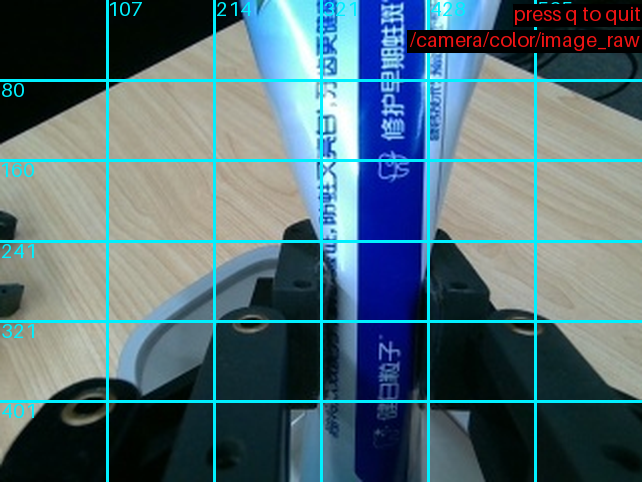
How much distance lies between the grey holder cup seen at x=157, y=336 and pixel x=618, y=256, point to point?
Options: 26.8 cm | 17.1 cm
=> 26.8 cm
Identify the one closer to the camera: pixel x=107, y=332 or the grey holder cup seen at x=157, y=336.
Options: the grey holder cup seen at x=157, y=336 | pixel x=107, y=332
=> the grey holder cup seen at x=157, y=336
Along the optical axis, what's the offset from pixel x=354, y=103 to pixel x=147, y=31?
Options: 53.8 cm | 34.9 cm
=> 53.8 cm
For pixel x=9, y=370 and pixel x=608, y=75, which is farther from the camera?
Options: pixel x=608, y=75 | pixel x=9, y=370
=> pixel x=608, y=75
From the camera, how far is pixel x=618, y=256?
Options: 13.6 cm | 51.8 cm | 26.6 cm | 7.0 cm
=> 26.6 cm
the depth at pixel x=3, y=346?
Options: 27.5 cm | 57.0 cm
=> 27.5 cm
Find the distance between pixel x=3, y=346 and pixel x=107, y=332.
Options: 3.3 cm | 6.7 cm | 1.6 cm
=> 6.7 cm
